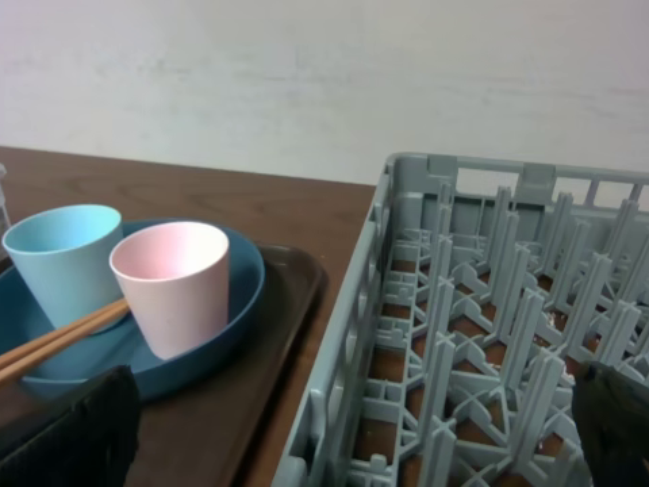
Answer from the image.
From the camera's view, the hand is located, with respect to the light-blue cup near (x=60, y=227), on the right.
Horizontal move in the image needed to bring the light-blue cup near (x=60, y=227) to the pale-pink cup near (x=171, y=259): right.
